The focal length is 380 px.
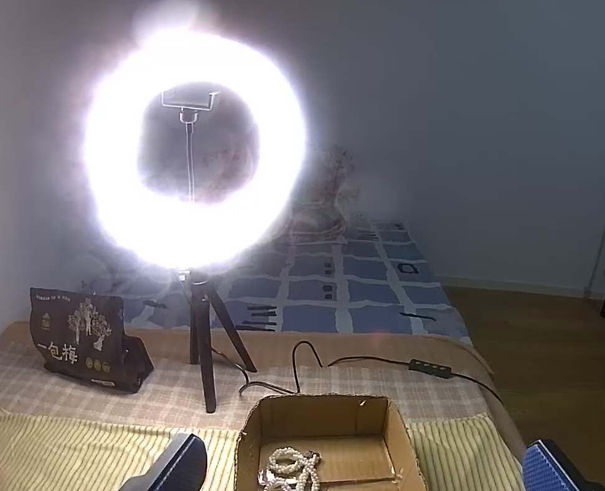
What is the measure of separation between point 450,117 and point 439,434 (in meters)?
1.513

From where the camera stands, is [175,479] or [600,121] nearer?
[175,479]

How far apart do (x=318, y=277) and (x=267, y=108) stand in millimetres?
644

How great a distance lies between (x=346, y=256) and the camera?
1.195m

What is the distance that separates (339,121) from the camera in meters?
1.651

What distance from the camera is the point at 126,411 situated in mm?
476

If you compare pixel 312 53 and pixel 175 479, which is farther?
pixel 312 53

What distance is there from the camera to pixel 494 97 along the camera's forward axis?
1.530 meters

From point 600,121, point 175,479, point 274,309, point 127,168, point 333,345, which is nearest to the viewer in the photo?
point 175,479

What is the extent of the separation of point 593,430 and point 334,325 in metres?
0.867

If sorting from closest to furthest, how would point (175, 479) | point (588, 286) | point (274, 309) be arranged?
point (175, 479), point (274, 309), point (588, 286)

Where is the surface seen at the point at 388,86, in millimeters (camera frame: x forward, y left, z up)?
(1581, -351, 725)

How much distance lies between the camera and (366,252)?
1.243 metres

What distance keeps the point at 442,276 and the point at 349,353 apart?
1.336 meters

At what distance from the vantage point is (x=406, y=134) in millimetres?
1635

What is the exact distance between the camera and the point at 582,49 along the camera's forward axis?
136.6cm

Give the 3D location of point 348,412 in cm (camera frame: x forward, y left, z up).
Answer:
(42.7, -5.3, -19.9)

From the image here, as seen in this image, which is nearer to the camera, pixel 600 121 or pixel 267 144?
pixel 267 144

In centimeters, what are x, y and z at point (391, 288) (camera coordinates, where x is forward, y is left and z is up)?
(96.5, -22.8, -10.9)

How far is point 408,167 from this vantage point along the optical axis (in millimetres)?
1680

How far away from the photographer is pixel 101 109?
409 millimetres

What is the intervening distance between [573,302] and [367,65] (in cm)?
159.6

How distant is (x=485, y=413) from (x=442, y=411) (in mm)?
63
